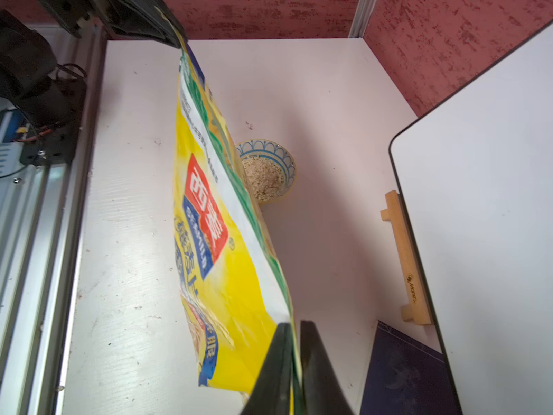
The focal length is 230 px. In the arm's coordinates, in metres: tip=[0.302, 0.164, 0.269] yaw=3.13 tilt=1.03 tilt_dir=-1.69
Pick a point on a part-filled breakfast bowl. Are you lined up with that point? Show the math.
Part-filled breakfast bowl: at (268, 162)
Spot straight below the gripper: (294, 336)
Gap right in the picture: about -0.012 m
Gap up in the picture: about 0.268 m
Picture right, in the arm's axes = (cos(yaw), sin(yaw)) = (cos(3.13), sin(3.13)) = (-1.000, 0.012)
Picture up, in the arm's axes = (-sin(yaw), cos(yaw)) = (-0.012, -1.000)
Move = gap right * picture right + gap up * picture up = -0.012 * (-1.000, 0.012) + 0.268 * (-0.012, -1.000) = (0.009, -0.268) m
Target = tip + move = (0.302, 0.164) + (0.009, -0.268) = (0.311, -0.104) m
Length of the move = sqrt(0.009^2 + (-0.268)^2) = 0.268 m
Lined up (within 0.02 m)? 0.268 >= 0.02, so no
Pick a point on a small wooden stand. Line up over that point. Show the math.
Small wooden stand: at (415, 312)
Spot straight below the gripper: (294, 336)
Gap right in the picture: about 0.200 m
Gap up in the picture: about 0.043 m
Picture right, in the arm's axes = (cos(yaw), sin(yaw)) = (cos(3.13), sin(3.13)) = (-1.000, 0.012)
Picture up, in the arm's axes = (-sin(yaw), cos(yaw)) = (-0.012, -1.000)
Move = gap right * picture right + gap up * picture up = 0.200 * (-1.000, 0.012) + 0.043 * (-0.012, -1.000) = (-0.201, -0.041) m
Target = tip + move = (0.302, 0.164) + (-0.201, -0.041) = (0.101, 0.123) m
Length of the move = sqrt((-0.201)^2 + (-0.041)^2) = 0.205 m
Lined up to begin with (within 0.02 m)? 0.205 >= 0.02, so no
